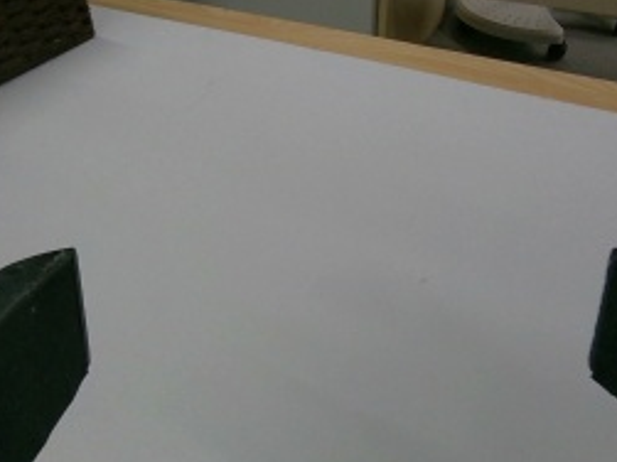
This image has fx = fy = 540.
point (328, 43) depth (from camera): 54 cm.
point (276, 72) or point (173, 320) farther away: Point (276, 72).
estimated depth of point (576, 192): 33 cm.
farthest of point (180, 318) and point (298, 229): Point (298, 229).
distance camera to point (119, 328): 26 cm.
direct distance point (298, 229)–point (180, 318): 9 cm.
Distance (point (173, 320), point (328, 43)): 38 cm.
